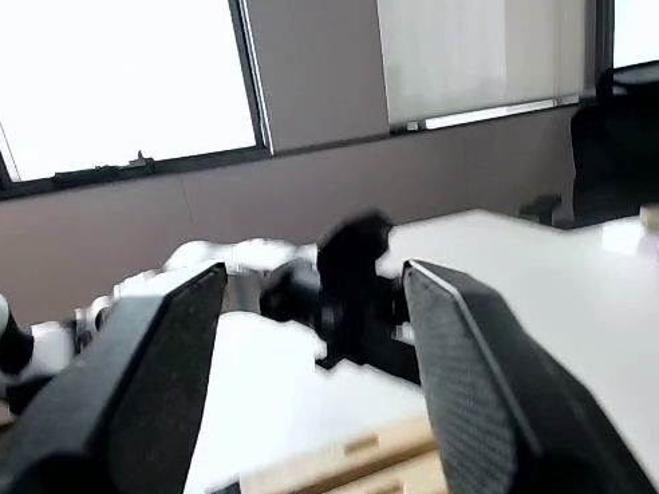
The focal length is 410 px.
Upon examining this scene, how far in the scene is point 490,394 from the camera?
60 mm

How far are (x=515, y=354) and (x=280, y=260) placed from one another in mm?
251

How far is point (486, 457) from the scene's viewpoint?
0.061m

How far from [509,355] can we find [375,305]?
19.6cm

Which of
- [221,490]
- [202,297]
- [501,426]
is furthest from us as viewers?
[221,490]

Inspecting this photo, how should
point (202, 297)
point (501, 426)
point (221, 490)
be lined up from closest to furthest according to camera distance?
point (501, 426), point (202, 297), point (221, 490)

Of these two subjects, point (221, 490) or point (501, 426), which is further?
point (221, 490)

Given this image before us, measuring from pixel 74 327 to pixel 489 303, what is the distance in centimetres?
42.2

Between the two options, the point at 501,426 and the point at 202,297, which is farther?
the point at 202,297

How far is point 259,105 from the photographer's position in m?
1.298

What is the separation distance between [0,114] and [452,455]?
5.129ft

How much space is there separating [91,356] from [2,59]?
1530mm

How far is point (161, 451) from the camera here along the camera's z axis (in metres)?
0.068

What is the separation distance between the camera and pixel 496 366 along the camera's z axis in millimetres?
61

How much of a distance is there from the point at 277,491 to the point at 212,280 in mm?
263

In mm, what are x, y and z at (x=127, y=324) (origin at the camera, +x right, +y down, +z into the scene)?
(-34, 13, 68)

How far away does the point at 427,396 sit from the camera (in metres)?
0.087

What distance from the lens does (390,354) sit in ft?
0.777

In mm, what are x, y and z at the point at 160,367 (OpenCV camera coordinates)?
(-28, 20, 67)

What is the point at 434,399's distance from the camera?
0.270ft

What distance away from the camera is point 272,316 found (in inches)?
12.26

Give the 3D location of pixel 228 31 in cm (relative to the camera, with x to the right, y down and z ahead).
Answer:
(-31.6, -67.4, 127.8)
